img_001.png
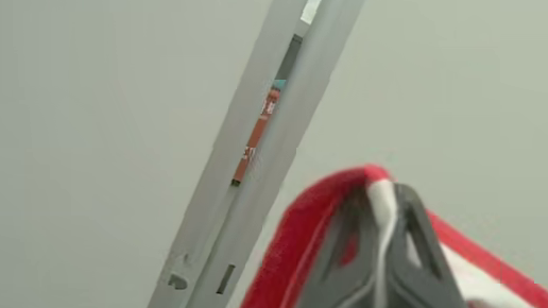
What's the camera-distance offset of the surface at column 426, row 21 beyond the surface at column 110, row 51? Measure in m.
0.082 m
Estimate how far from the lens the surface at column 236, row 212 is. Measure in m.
0.534 m
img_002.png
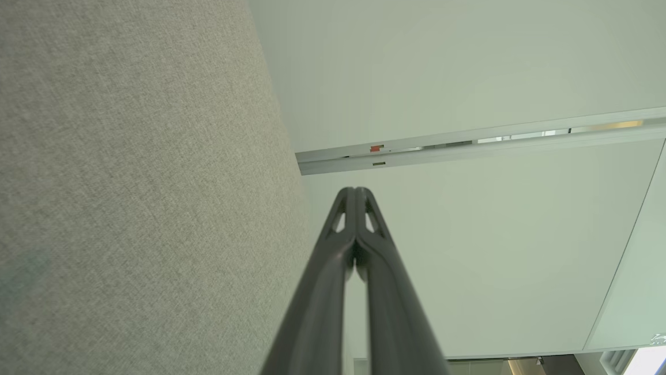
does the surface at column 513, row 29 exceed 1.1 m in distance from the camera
no
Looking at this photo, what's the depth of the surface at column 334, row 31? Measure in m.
0.621 m
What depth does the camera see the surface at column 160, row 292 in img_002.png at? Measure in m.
0.178 m
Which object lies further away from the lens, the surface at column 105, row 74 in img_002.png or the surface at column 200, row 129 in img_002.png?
the surface at column 200, row 129 in img_002.png
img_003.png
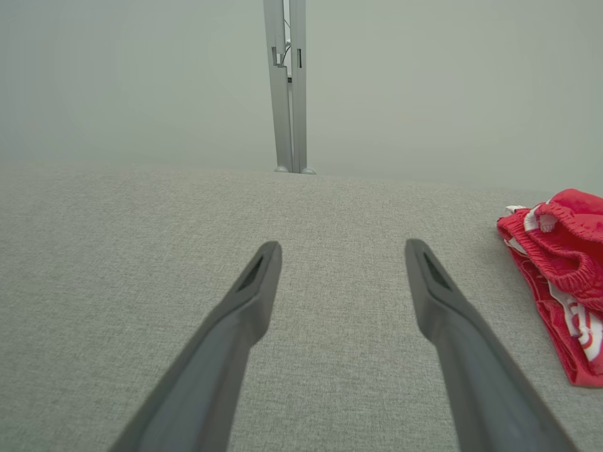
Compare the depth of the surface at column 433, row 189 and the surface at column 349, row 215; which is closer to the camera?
the surface at column 349, row 215
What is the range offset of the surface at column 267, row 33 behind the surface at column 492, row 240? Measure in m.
0.300 m
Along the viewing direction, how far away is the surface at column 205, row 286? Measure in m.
0.271 m
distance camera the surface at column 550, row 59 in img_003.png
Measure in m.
0.537 m
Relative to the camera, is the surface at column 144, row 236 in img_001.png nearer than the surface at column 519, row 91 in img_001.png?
yes
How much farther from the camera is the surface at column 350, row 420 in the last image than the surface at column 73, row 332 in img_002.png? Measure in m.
0.053 m
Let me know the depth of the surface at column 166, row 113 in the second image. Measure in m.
0.194 m
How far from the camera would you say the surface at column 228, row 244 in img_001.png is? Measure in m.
0.542 m
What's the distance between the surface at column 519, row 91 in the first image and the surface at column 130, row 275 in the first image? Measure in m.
0.486 m
